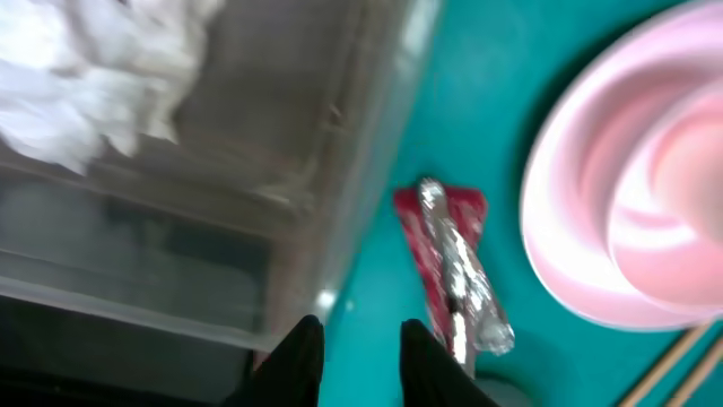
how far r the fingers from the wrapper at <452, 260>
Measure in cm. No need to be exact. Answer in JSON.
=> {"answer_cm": 12}
